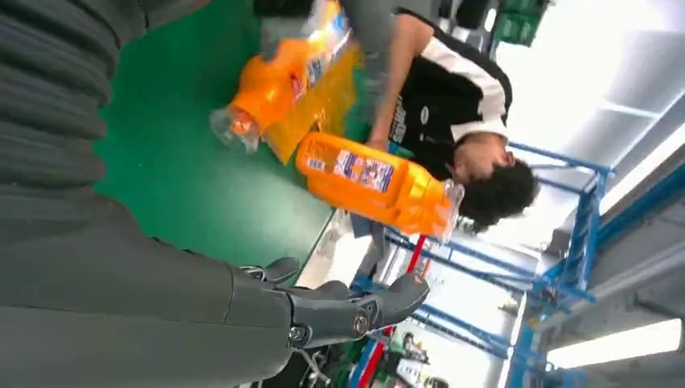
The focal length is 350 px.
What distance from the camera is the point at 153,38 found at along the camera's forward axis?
0.331 meters

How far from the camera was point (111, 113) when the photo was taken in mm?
316

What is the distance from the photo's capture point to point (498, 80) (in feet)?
3.208

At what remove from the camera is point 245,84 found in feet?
1.406

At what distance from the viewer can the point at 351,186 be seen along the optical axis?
2.068ft

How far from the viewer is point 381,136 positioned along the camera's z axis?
0.901m

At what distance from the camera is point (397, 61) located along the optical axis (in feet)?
2.940

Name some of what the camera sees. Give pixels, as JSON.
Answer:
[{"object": "standing bottle", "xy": [372, 180]}]
